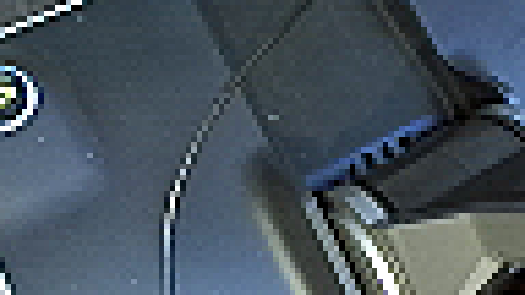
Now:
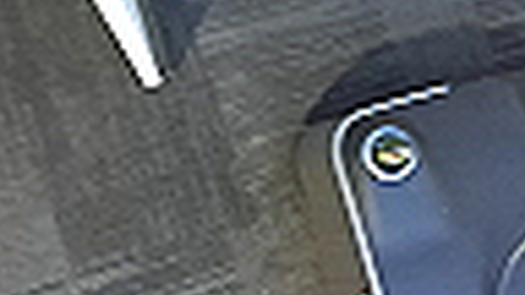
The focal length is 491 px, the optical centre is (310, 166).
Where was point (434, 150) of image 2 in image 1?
[69, 82]
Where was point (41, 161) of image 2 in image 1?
out of view
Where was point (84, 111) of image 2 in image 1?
out of view
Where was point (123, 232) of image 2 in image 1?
out of view
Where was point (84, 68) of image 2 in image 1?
out of view
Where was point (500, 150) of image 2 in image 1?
[163, 66]
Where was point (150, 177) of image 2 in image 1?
out of view
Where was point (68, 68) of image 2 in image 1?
out of view
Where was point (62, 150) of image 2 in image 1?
out of view
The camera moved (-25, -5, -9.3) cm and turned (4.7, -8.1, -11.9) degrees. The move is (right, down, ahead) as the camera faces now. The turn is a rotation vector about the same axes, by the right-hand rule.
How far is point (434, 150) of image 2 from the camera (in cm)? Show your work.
In image 1: (69, 82)
Lens distortion: small
Without the rotation = (69, 82) rotated by (-4.7, 8.1, 11.9) degrees = (169, 88)
Shift in x = 169 - 434 = -265 px
Pixels from centre = 169 - 310 = -141 px
Depth = (focal length * move right - pixels from centre * move ahead) / shift = (491 * (-25) - (-141) * (-9.3)) / (-265) = (-12275 - 1311.3) / (-265) = -13586.3 / (-265) = 51.3 cm
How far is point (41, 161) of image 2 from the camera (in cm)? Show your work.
In image 1: out of view, so can't triangulate
Estimated depth ~ 69.7 cm
